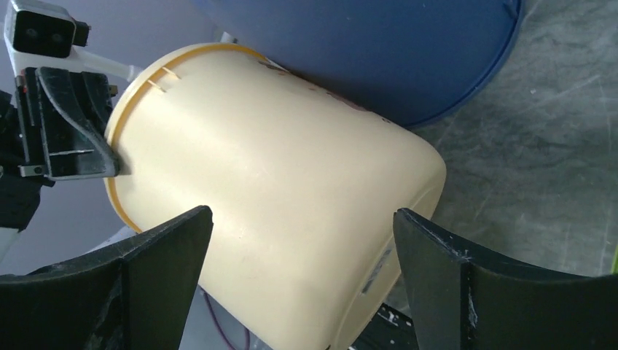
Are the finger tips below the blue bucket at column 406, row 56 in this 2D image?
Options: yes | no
yes
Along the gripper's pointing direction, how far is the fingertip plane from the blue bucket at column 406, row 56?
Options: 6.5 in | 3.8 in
6.5 in
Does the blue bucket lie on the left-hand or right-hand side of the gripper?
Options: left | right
right
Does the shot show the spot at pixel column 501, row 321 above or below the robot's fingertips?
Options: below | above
below
